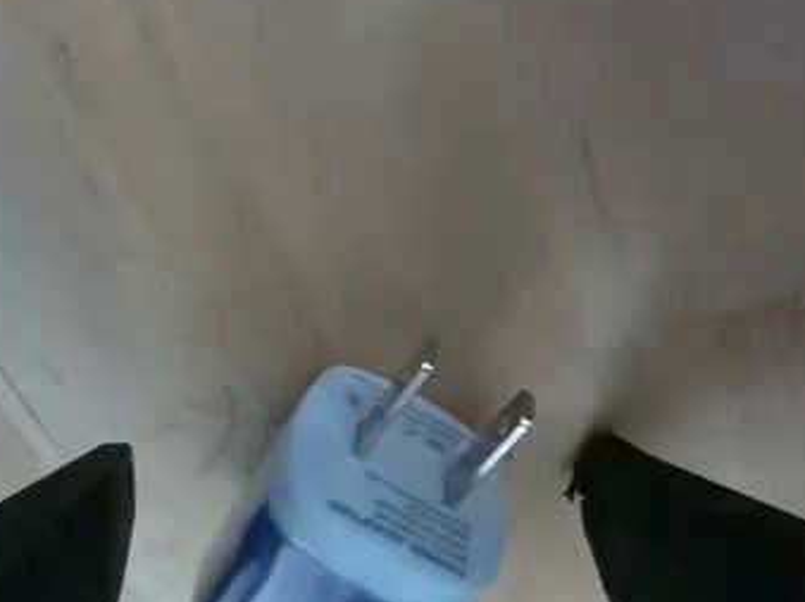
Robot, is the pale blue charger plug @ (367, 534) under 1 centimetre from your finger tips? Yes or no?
no

